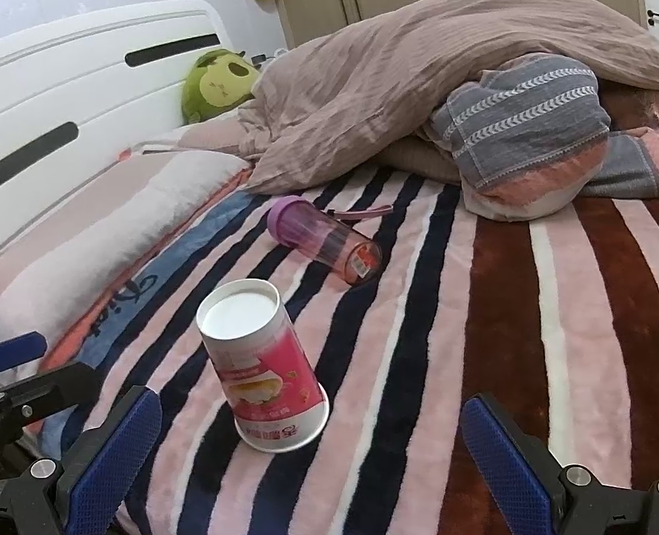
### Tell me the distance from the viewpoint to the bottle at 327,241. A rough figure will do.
44 cm

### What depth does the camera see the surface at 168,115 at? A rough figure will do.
108 cm

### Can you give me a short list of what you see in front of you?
Canister, bottle, pillow, blankets, green plush toy, headboard

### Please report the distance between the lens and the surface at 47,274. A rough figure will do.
40 cm

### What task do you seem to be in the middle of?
Probably reaching to pick up the canister

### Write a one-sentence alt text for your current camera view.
A pink and white canister and a translucent pink bottle rest on a striped bed with rumpled bedding.

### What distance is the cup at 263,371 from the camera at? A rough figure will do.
23 cm

